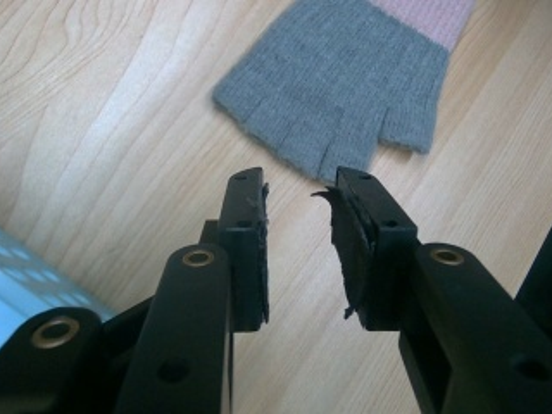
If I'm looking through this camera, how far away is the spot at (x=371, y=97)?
20.4 cm
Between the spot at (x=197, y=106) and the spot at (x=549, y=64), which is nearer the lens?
the spot at (x=197, y=106)
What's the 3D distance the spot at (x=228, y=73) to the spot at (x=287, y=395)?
16.7 cm
